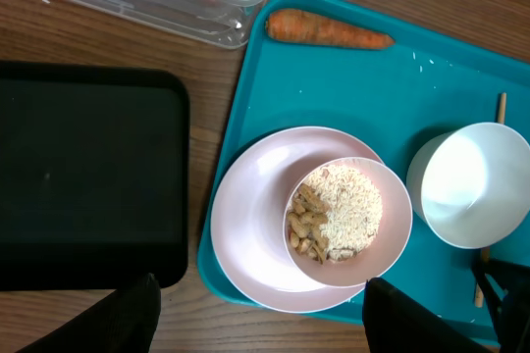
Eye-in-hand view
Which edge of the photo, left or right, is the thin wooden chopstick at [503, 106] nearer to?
right
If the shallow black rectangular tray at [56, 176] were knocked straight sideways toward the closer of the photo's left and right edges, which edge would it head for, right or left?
left
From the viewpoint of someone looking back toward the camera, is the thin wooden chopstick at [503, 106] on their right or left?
left
